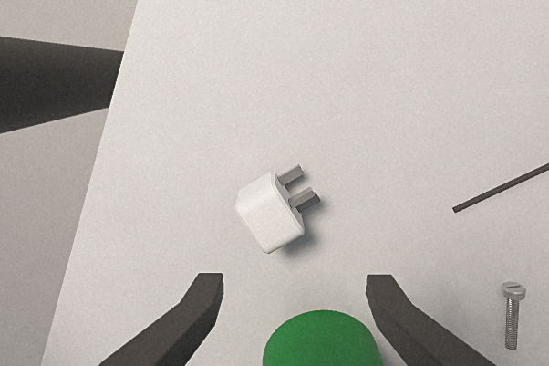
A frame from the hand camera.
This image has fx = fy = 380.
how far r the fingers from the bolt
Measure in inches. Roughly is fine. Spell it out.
Nine inches
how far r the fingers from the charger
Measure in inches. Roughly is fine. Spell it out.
Three inches
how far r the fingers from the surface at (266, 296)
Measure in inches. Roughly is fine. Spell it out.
Six inches
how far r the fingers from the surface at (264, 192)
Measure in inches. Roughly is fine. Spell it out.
Three inches
